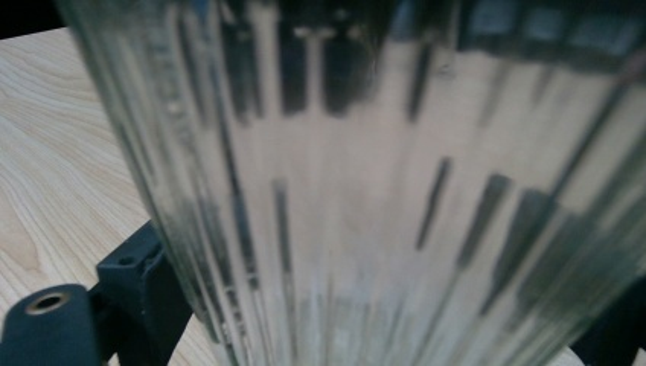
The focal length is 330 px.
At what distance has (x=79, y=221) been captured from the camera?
0.677 feet

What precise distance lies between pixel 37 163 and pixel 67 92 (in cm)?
12.8

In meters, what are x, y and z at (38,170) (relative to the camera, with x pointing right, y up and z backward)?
(-0.213, 0.009, -0.246)

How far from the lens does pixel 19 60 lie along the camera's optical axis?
0.398 m

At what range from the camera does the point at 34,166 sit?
24.9 cm

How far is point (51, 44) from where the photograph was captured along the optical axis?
438mm

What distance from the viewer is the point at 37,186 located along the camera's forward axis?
0.232 meters

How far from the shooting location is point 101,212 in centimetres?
21.3

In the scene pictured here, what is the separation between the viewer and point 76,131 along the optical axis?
0.287m

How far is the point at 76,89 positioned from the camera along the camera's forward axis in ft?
1.142

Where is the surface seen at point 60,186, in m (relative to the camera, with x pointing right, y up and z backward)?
(-0.185, -0.003, -0.232)

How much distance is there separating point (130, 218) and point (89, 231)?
23mm

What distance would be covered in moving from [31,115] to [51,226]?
0.561ft

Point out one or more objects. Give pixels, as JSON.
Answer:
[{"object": "glass", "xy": [366, 189]}]
